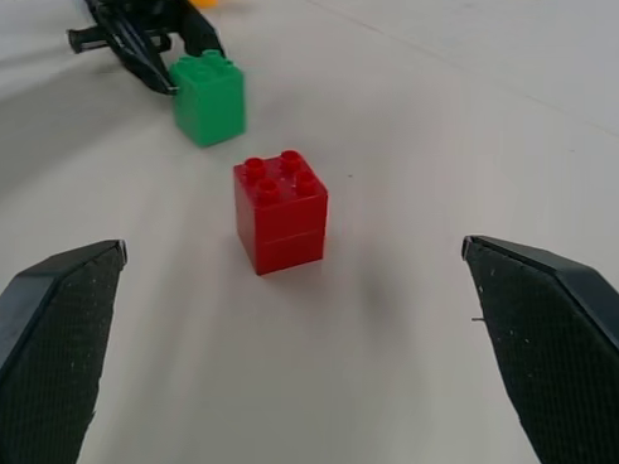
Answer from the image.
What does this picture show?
Two toy building blocks, one red and one green, sit on a pale surface between the dark fingers of a gripper, with a black object beside the green one.
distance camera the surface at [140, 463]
Roughly 0.153 meters
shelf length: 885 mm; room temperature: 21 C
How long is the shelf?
The shelf is 885 mm long.
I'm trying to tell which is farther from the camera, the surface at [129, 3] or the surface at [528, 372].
The surface at [129, 3]
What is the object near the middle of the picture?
A red toy building block
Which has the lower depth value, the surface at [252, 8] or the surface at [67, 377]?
The surface at [67, 377]
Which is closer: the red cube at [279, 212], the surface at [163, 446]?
The surface at [163, 446]
